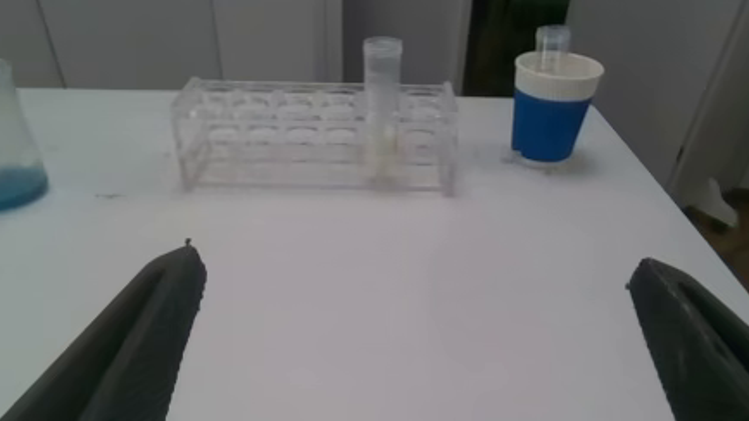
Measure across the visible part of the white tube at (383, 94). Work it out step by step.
True size ≈ 11.5 cm
Endpoints: (383, 37), (383, 178)
Apparent size = 178 − 37 = 141 px
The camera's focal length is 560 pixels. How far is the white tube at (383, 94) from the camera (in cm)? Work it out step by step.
Distance = focal length × true size / apparent size = 560 × 11.5 / 141 = 45.7 cm
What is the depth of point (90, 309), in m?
0.37
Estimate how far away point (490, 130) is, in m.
0.61
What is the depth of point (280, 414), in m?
0.31
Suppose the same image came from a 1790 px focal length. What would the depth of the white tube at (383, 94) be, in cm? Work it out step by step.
Distance = focal length × true size / apparent size = 1790 × 11.5 / 141 = 146.0 cm
